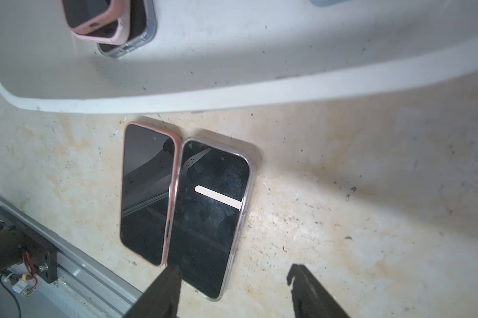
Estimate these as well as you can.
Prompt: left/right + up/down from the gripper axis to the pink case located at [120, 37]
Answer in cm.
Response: The gripper should go 10.7 cm left and 10.4 cm up.

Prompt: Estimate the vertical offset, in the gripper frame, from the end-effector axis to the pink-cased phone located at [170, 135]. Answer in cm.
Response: Move the gripper 2.6 cm up.

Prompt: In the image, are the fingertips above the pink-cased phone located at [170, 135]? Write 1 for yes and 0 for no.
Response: 0.

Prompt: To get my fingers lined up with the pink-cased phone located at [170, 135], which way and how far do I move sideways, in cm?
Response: Just about 6.3 cm left.

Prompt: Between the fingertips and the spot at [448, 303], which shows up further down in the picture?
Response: In the picture, the spot at [448, 303] appears further down.

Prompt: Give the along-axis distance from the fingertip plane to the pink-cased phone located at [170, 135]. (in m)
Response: Still 0.106 m.

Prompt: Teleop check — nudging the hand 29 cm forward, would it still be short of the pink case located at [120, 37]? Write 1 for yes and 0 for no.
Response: 0

